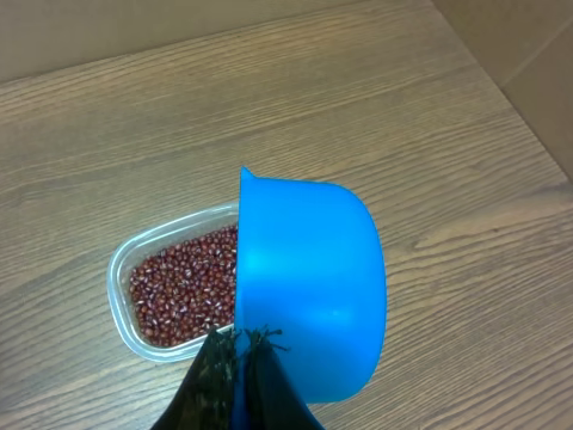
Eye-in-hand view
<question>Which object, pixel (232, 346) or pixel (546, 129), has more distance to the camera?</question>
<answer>pixel (546, 129)</answer>
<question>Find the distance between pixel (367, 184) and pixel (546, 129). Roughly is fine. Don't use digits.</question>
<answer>twenty-seven centimetres</answer>
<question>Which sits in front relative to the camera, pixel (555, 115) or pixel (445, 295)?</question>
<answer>pixel (445, 295)</answer>
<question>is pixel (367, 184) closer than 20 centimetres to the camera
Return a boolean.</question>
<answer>false</answer>
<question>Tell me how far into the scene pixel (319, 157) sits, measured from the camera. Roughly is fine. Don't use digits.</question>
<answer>forty-nine centimetres</answer>
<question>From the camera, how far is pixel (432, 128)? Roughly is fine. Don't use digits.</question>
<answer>fifty-four centimetres</answer>
